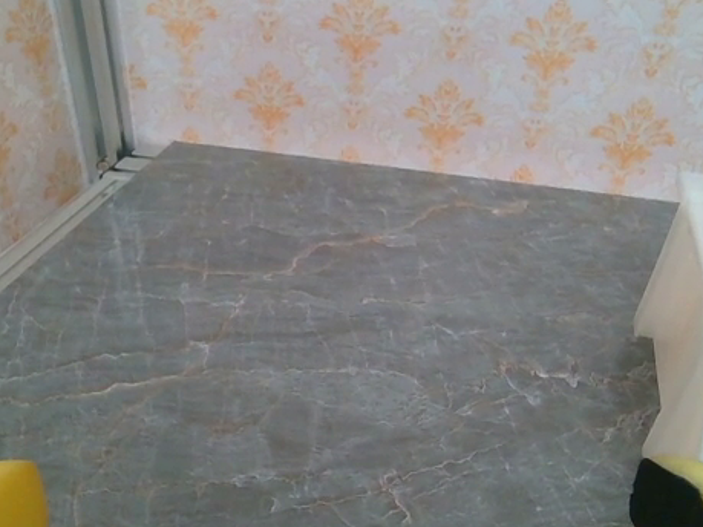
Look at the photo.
What's the camera depth reading for point <403, 175>? Round it. Tell me briefly. 0.47 metres or so.
What's the z-distance of point <642, 235> from the camera? Round it. Tell me briefly. About 0.41 metres from the camera.
depth of point <274, 58> relative to point <495, 417>, how much more
Round it. Tell me briefly. That's about 0.22 metres.
Has point <166, 463> got more than 0.3 metres of space between it and the camera? True or false? False.
Camera distance of point <307, 215>? Round it. Tell me briefly. Looks like 0.41 metres.
How much distance separates the camera from point <261, 248>? Round it. Tell me briefly. Depth: 0.37 metres.
